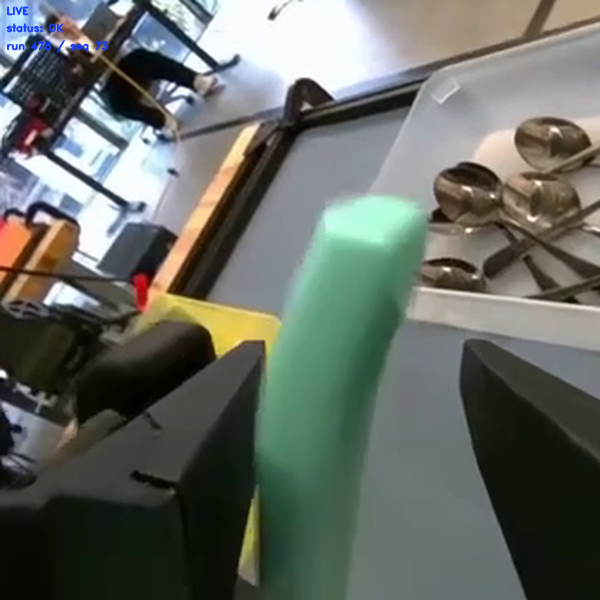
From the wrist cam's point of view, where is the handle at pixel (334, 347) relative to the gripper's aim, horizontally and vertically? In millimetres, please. 9 millimetres to the left, 15 millimetres up
